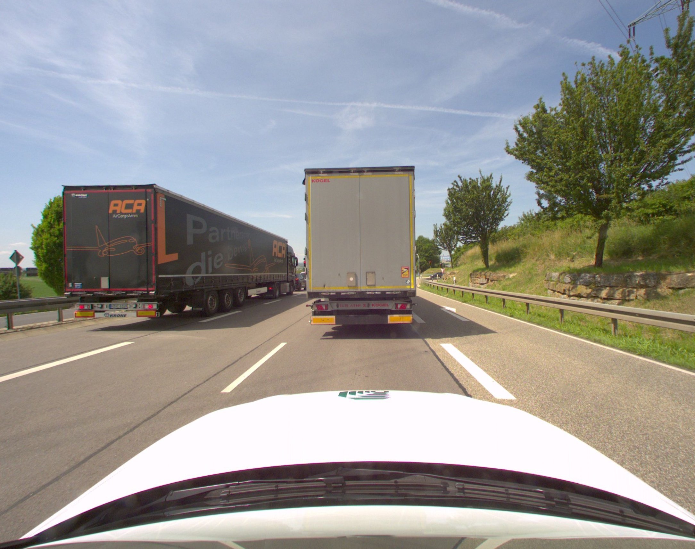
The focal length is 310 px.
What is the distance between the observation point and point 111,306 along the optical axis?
357 inches

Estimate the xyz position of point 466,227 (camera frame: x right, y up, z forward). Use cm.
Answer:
(864, 337, 2216)

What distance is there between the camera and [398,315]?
7232 mm

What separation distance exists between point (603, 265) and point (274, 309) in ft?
46.2

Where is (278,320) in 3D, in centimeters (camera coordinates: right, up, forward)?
(-232, -153, 1062)

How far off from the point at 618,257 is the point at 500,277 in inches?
302

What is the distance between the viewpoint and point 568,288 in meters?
11.5

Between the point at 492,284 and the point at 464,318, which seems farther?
the point at 492,284

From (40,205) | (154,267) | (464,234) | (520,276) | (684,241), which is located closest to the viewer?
(154,267)

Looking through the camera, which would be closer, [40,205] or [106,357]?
[106,357]

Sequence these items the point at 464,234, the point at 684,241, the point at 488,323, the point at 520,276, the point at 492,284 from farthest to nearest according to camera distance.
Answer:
1. the point at 464,234
2. the point at 492,284
3. the point at 520,276
4. the point at 684,241
5. the point at 488,323

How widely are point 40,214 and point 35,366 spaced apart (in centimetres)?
3026

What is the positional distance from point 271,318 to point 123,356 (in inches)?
198

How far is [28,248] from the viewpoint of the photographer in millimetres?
26245

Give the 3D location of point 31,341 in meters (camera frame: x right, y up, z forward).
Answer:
(-7.49, -1.57, 7.71)

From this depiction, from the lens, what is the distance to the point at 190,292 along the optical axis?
36.6ft

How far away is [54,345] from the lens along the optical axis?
7207mm

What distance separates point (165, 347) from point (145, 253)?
10.1ft

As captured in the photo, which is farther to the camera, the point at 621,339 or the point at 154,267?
the point at 154,267

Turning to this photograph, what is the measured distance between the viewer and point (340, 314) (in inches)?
326

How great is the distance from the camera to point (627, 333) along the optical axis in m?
7.08

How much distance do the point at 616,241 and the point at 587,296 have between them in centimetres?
493

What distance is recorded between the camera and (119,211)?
28.5ft
